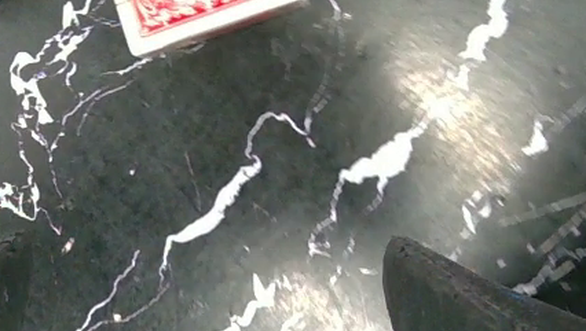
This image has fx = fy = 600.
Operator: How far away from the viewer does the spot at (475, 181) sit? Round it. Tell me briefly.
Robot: Approximately 0.23 m.
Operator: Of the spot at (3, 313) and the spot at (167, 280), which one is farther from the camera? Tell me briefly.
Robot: The spot at (167, 280) sits farther back.
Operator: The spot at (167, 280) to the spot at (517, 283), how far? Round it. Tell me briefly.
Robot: About 0.13 m.
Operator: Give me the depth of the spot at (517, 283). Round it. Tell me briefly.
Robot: 0.23 m, roughly.
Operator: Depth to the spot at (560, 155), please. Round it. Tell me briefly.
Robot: Looks like 0.22 m.
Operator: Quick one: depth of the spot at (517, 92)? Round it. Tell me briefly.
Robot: I'd say 0.22 m.
